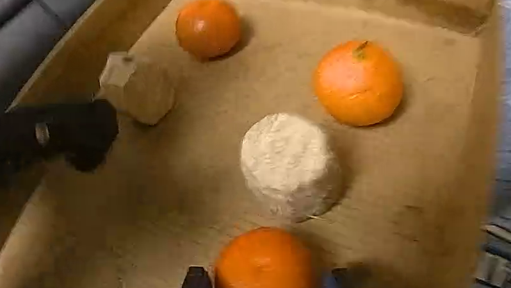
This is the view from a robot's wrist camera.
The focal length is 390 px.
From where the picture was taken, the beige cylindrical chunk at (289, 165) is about 0.13 m away.
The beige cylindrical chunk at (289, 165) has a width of 0.03 m.
